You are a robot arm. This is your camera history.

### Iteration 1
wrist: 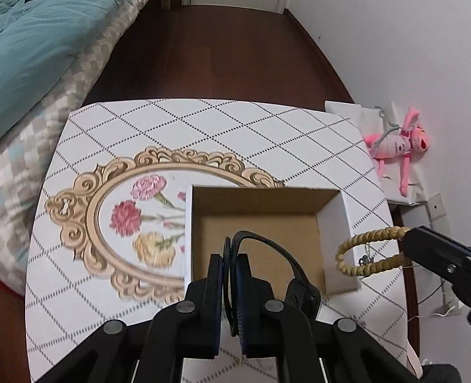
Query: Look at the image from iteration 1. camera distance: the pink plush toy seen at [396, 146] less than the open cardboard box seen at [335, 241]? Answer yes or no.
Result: No
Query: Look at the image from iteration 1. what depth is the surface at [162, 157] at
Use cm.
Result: 32.2

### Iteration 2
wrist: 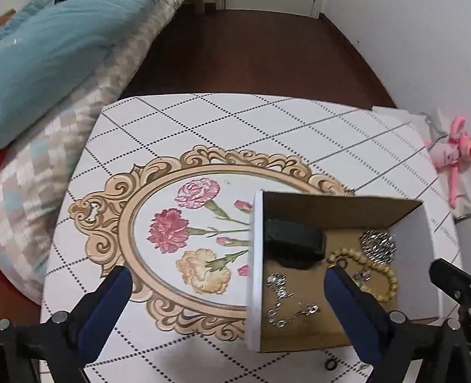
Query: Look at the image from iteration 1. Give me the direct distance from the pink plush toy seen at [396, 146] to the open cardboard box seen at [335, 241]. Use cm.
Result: 66.7
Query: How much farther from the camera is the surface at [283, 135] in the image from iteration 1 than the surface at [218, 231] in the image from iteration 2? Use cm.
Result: 14.2

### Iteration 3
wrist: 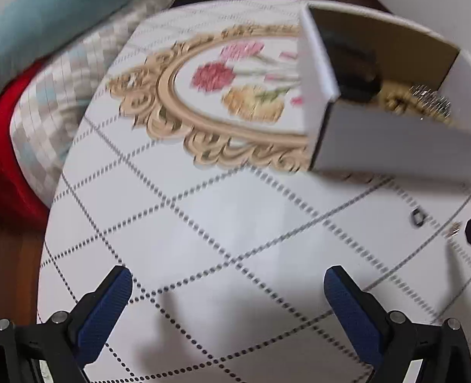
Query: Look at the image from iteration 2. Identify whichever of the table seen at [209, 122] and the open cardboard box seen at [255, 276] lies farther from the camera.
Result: table
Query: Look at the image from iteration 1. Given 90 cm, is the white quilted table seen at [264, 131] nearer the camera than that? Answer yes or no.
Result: Yes
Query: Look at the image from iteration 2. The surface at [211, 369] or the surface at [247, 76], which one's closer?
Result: surface at [211, 369]
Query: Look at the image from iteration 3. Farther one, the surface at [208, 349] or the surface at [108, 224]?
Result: surface at [108, 224]
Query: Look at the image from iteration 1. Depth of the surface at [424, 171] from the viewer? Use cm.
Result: 66.6
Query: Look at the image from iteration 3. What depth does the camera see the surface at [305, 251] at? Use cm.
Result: 14.0
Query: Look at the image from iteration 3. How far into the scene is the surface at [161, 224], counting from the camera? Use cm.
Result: 15.8
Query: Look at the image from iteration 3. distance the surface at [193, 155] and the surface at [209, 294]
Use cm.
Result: 10.1
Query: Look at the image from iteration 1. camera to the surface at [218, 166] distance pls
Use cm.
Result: 33.0
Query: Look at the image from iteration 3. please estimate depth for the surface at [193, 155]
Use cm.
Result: 17.7
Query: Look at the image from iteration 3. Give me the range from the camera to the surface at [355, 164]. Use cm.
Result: 14.3
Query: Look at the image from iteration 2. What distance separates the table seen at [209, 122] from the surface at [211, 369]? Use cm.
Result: 29.1
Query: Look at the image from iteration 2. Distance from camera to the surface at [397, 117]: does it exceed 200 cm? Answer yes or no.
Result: No
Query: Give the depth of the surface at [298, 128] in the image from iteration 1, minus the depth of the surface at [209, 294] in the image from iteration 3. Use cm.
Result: 25.6
